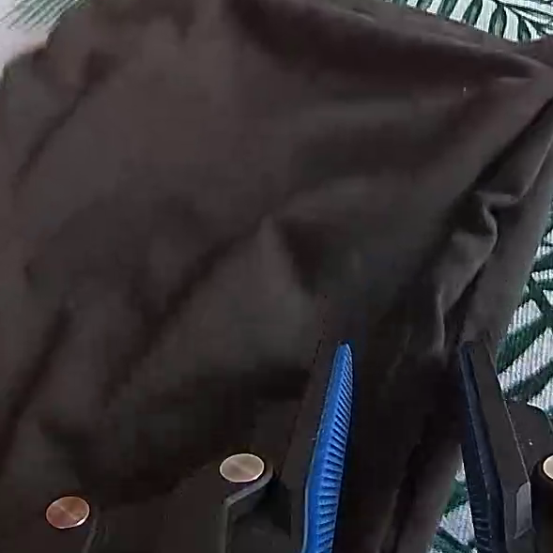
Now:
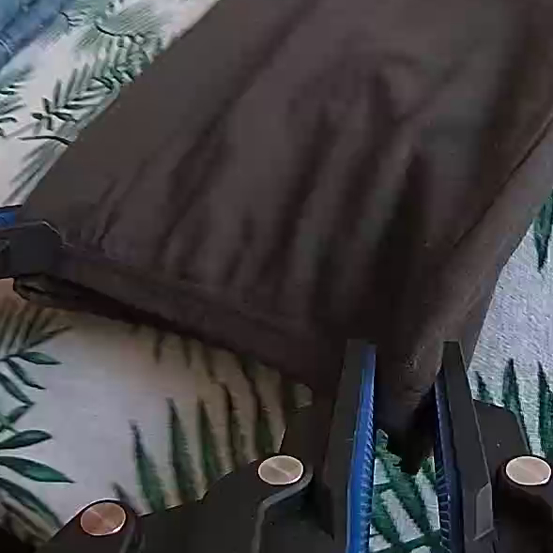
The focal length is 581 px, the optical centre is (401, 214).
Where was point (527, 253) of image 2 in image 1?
out of view
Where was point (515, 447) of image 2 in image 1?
on the gripper
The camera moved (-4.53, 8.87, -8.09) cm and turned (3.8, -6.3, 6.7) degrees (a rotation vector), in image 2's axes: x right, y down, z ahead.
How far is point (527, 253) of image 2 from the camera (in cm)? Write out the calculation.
In image 1: out of view, so can't triangulate
Depth: about 16.8 cm
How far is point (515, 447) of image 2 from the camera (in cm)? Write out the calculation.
In image 1: it moves with the camera, so can't triangulate
Depth: about 8.5 cm
